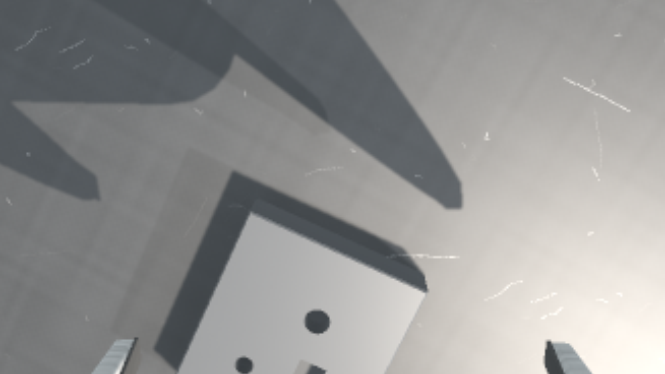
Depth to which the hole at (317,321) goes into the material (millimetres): 7 mm
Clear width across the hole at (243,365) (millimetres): 5 mm
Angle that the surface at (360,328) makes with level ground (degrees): 0 deg
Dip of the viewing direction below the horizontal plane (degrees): 75 deg
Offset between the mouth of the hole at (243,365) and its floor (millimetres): 8 mm
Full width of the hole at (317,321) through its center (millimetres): 7 mm
